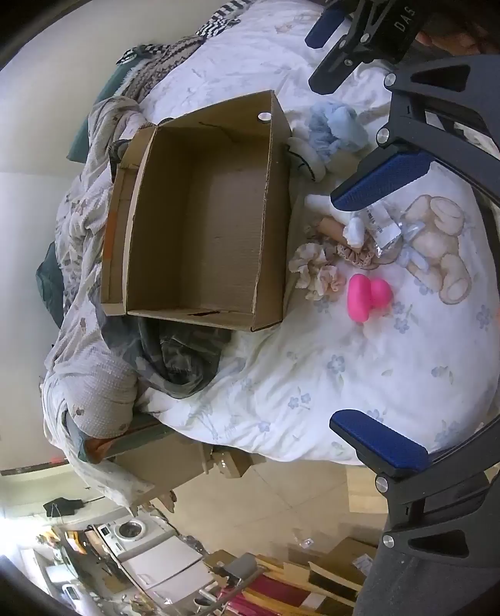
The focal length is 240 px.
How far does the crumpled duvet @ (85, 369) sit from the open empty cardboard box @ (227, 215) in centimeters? 48.8 cm
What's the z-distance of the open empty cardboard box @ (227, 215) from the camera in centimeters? 32.4 cm
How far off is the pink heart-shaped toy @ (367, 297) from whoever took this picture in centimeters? 20.3 cm
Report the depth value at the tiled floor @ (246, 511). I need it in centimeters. 98.7 cm
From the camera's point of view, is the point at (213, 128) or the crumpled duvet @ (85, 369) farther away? the crumpled duvet @ (85, 369)
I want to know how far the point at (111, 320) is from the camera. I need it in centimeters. 41.9 cm
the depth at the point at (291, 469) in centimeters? 82.4 cm
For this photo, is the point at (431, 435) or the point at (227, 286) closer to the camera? the point at (431, 435)
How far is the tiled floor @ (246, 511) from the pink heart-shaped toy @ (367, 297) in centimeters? 140.4 cm
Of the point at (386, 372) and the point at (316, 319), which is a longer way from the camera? the point at (316, 319)
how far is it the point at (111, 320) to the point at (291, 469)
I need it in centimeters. 87.2 cm
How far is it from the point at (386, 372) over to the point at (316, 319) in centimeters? 10.0 cm
